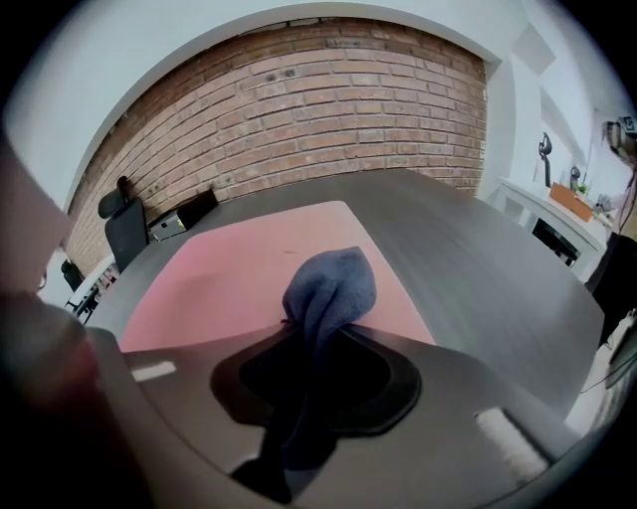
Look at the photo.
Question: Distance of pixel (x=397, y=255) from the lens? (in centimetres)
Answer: 18.7 cm

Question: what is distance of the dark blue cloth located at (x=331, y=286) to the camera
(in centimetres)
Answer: 10.6 cm

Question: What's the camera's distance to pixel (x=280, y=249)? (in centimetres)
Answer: 24.3 cm

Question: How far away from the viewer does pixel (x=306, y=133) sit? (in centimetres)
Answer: 51.4 cm

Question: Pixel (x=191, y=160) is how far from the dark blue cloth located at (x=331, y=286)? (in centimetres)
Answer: 83.1 cm

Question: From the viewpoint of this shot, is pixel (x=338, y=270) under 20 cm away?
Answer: Yes

